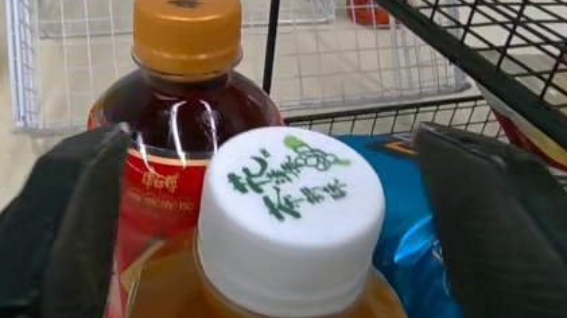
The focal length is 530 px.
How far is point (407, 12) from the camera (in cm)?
14.8
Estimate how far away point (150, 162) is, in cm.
14.1
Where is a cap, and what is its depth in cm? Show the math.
Pixel: (294, 200)
Edges: (270, 315), (307, 130)
Size in pixels = sqrt((307 - 270)**2 + (315 - 130)**2) = 189 px
Physical size ~ 3.1 cm
Distance from the camera = focal length * physical size / size in pixels = 530 * 3.1 / 189 = 8.7 cm
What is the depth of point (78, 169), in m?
0.082
